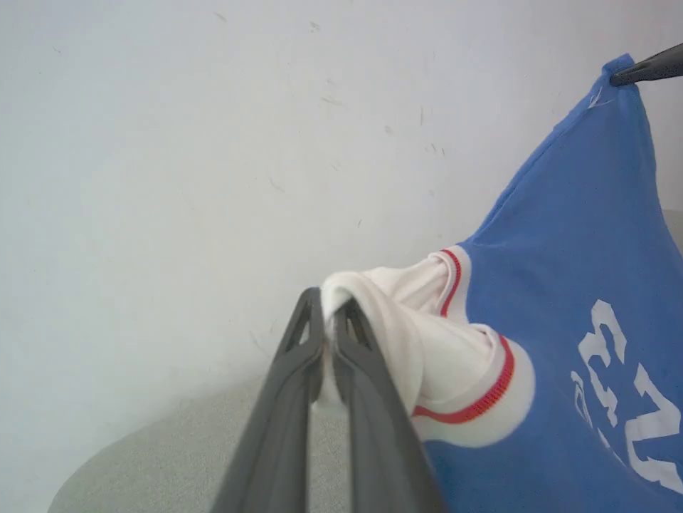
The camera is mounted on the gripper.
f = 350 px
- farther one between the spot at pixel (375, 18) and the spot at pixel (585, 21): The spot at pixel (585, 21).
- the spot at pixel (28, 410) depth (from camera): 55cm.
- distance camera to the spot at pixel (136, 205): 51cm.
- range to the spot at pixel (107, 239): 51cm.
